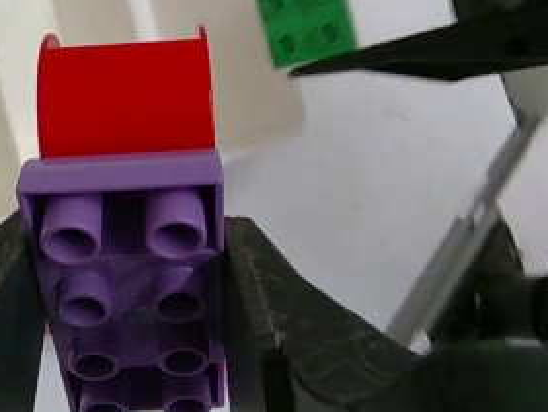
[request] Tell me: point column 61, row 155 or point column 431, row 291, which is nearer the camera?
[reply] point column 61, row 155
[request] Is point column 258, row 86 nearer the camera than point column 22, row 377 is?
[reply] no
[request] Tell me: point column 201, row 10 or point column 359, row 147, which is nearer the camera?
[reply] point column 201, row 10
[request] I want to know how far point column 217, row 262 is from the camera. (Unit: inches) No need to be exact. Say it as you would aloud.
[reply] five inches
